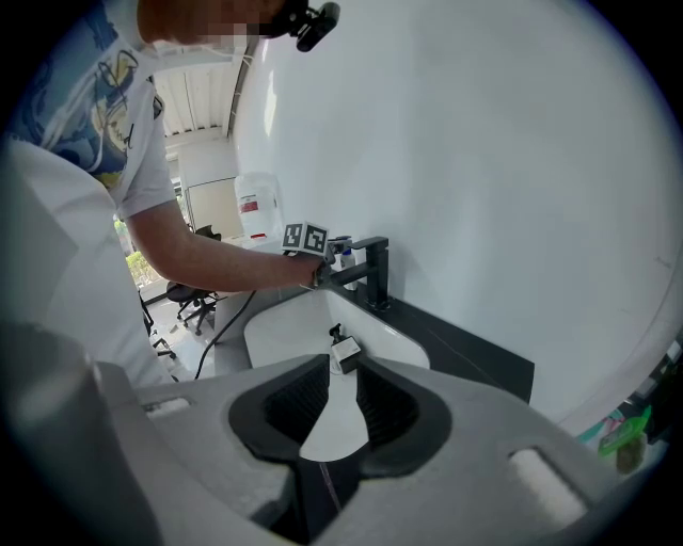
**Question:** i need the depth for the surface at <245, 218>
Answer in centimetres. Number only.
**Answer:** 90.6

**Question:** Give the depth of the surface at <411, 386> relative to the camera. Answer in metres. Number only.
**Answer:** 0.063

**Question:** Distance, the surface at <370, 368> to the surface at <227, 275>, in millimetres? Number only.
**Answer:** 281

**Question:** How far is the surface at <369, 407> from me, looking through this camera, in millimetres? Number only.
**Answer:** 83

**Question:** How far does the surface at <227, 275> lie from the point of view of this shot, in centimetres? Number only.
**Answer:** 25.2

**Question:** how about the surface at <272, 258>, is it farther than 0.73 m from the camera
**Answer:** no

